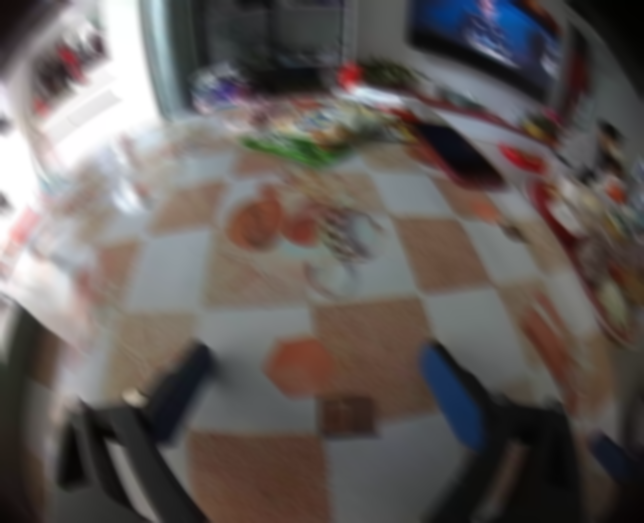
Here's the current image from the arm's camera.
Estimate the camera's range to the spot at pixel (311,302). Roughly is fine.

I'd say 130 mm.

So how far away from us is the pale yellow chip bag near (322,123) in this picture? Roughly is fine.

The pale yellow chip bag near (322,123) sits about 232 mm away.

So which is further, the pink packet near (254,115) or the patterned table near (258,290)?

That would be the pink packet.

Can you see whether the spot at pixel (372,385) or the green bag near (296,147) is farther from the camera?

The green bag near (296,147) is farther.

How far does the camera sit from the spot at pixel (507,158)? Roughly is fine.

Looks like 1582 mm.

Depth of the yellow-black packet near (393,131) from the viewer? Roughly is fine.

The depth is 249 mm.

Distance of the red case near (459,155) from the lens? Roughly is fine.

Around 227 mm.

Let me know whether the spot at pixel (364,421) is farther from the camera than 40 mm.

yep

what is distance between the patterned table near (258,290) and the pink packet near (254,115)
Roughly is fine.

I'd say 278 mm.

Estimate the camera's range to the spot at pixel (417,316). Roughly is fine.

Approximately 125 mm.

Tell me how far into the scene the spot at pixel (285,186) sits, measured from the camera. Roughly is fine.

I'd estimate 191 mm.

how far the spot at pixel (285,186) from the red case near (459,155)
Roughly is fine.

They're about 205 mm apart.

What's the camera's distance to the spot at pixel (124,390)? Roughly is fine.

Its depth is about 95 mm.

